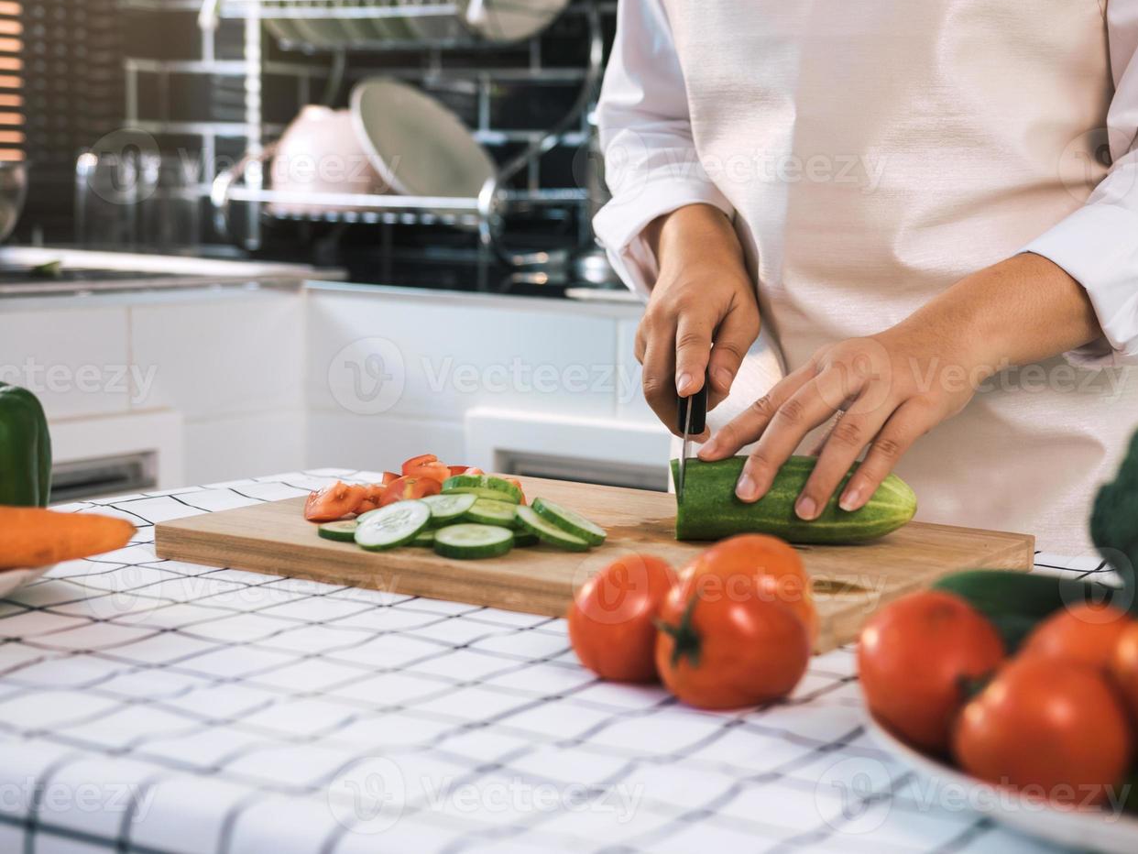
I'd like to know which is nearer the camera: the shirt cuff located at [1123, 282] or the ripe tomato located at [1046, 732]. Use a full sentence. Checking the shirt cuff located at [1123, 282] against the ripe tomato located at [1046, 732], the one with less depth is the ripe tomato.
Give me the depth of the wooden cutting board. Use a full sentence. Relative to the camera, the wooden cutting board sits at a depth of 4 feet.
depth from camera for the kitchen knife
Use a full sentence. The distance between the lens and the kitchen knife is 4 feet.
